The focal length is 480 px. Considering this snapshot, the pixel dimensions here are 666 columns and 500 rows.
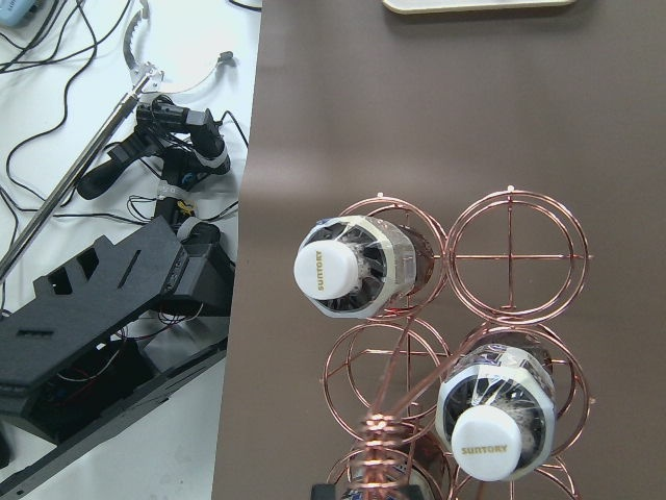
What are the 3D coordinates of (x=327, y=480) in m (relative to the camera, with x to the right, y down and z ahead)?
(-0.006, 0.224, 0.476)

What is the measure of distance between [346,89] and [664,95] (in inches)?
11.76

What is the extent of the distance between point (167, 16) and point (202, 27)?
55 mm

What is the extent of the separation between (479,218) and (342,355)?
190mm

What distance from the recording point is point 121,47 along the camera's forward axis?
25.53 inches

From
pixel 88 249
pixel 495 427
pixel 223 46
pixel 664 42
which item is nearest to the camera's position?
pixel 495 427

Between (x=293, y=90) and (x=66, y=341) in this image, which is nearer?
(x=66, y=341)

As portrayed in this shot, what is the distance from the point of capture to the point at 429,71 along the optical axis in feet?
1.586

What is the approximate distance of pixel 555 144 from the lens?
45.9 cm

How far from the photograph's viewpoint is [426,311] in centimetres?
47.1

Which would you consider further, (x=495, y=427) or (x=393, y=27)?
(x=393, y=27)

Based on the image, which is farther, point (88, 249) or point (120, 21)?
point (120, 21)

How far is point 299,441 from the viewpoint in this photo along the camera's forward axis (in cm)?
48.5

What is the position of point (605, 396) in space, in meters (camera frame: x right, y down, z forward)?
(0.247, 0.131, 0.439)

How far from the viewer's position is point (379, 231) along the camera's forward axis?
0.976 ft

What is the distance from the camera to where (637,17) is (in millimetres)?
452

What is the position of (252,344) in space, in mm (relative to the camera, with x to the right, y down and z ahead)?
(-84, 94, 498)

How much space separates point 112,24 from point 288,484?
62.3 centimetres

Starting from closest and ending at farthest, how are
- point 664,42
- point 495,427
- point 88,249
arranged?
1. point 495,427
2. point 664,42
3. point 88,249

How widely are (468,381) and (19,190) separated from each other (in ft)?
2.180

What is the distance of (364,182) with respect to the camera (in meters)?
0.489

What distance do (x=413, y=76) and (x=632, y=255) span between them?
0.267 meters

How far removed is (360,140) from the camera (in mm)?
492
